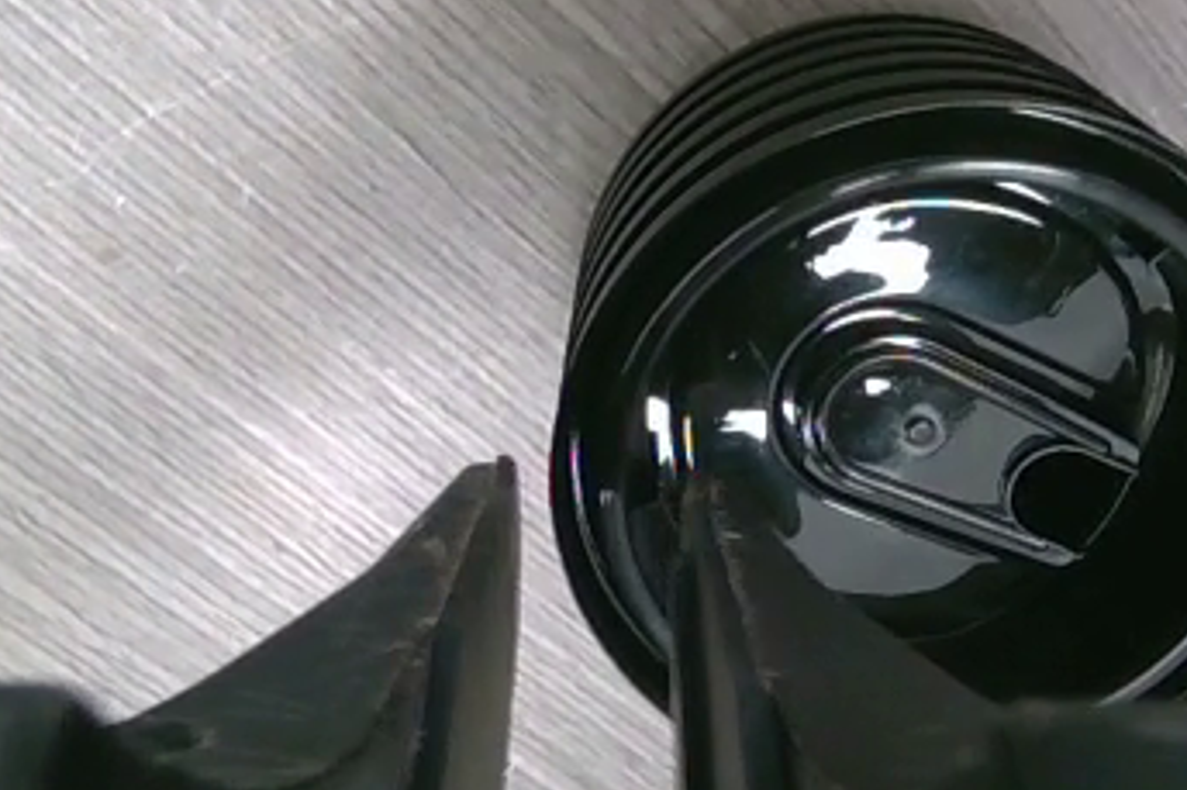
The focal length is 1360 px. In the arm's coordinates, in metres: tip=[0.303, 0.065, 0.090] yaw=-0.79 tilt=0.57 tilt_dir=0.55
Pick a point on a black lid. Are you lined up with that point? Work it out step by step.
Black lid: at (905, 288)
Where the gripper would land: (597, 502)
Offset right in the picture ≈ 0.034 m
Offset up in the picture ≈ 0.023 m
Picture right, in the arm's axes = (cos(yaw), sin(yaw)) = (cos(-0.79), sin(-0.79)) = (0.704, -0.710)
Picture up, in the arm's axes = (-sin(yaw), cos(yaw)) = (0.710, 0.704)
Move = offset right × picture right + offset up × picture up = 0.034 × (0.704, -0.710) + 0.023 × (0.710, 0.704) = (0.040, -0.008) m
Goal = tip + move = (0.303, 0.065) + (0.040, -0.008) = (0.343, 0.057) m
Length of the move = √(0.040² + (-0.008)²) = 0.041 m
Lined up (within 0.02 m)? 0.041 ≥ 0.02, so no
